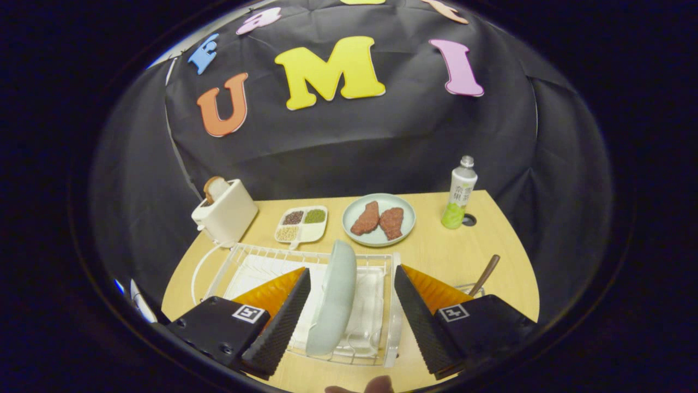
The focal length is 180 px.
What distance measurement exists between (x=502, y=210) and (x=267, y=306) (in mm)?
1072

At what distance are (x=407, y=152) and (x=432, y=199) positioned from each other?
21.9 centimetres

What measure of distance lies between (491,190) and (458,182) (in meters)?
0.551

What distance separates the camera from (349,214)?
52.6 cm

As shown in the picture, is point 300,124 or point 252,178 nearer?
point 300,124

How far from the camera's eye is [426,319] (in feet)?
0.214

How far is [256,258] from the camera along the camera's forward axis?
1.292ft

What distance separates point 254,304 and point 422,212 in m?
0.504

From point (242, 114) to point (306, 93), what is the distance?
0.283 m

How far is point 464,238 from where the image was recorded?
384mm

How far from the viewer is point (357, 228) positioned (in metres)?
0.465

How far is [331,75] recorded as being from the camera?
436mm

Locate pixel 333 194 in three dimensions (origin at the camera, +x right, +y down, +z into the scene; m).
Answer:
(-0.087, -0.032, 0.742)

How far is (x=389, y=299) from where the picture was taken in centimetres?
28.3

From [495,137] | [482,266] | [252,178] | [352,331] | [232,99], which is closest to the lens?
[352,331]

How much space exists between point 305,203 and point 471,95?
79.5cm

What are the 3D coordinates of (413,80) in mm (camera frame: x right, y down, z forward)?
(200, -463, 427)

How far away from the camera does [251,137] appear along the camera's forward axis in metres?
0.579

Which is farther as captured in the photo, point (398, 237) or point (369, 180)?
point (369, 180)

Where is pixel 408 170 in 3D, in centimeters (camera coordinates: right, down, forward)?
(21.2, -13.6, 65.3)

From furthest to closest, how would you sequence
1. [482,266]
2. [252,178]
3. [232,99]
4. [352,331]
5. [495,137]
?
[252,178] → [495,137] → [232,99] → [482,266] → [352,331]

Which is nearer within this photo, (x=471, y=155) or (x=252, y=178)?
(x=471, y=155)

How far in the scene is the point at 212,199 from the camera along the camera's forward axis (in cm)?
41.6
